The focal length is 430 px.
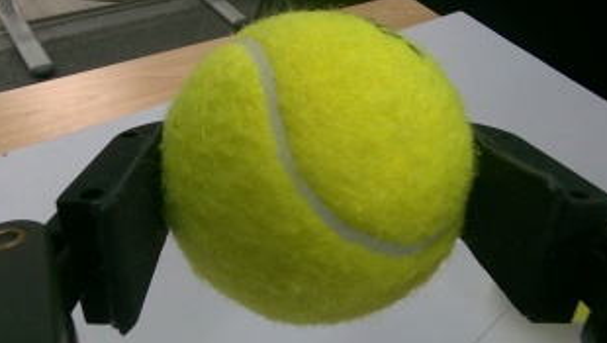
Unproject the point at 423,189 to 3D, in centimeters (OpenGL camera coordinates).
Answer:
(2.1, -0.3, -7.7)

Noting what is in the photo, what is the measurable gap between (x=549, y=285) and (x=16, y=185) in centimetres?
32.6

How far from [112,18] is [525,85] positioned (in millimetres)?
1707

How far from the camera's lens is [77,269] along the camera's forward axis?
0.075 metres

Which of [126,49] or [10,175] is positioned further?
[126,49]

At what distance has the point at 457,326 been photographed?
0.926ft

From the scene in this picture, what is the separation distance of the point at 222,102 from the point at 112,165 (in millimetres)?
27

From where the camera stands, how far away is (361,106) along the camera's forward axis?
75mm

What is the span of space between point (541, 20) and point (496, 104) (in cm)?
70.3

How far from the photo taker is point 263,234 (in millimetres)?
76

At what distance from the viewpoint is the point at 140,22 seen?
177.2 centimetres

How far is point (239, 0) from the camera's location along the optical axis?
2.058m

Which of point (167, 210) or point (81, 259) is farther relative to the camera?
point (167, 210)

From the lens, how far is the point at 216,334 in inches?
9.70

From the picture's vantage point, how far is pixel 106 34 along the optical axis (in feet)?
5.481

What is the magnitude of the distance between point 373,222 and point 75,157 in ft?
1.007

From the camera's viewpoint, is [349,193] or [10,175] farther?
[10,175]

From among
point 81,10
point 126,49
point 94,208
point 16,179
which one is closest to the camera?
point 94,208

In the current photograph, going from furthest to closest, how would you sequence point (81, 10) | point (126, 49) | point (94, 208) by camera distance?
1. point (81, 10)
2. point (126, 49)
3. point (94, 208)

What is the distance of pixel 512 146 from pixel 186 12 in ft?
6.637

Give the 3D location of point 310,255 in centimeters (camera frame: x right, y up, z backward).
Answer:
(0.1, -1.5, -7.5)

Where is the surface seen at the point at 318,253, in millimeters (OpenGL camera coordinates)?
(3, -15, -75)

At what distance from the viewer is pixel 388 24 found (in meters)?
0.617
